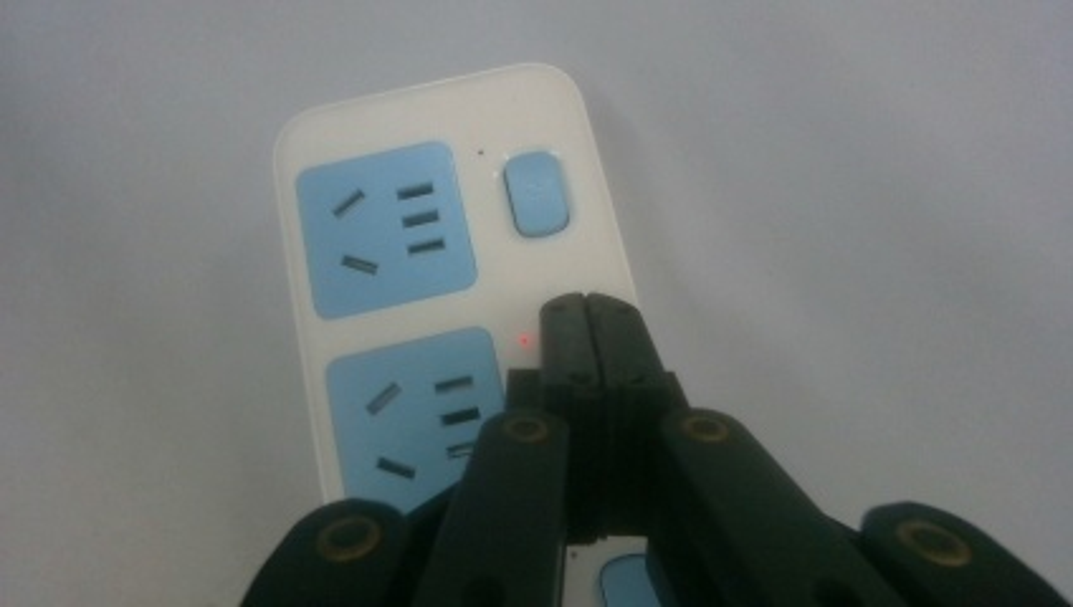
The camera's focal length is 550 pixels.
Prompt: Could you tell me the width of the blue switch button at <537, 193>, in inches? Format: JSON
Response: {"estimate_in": 0.5}

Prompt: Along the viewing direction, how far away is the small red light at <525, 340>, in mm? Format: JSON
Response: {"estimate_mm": 111}

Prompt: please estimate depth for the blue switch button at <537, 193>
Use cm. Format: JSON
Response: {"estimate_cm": 11.4}

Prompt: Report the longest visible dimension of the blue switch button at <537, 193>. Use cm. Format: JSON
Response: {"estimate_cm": 1.8}

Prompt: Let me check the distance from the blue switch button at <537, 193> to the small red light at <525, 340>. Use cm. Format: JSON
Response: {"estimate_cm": 3.1}

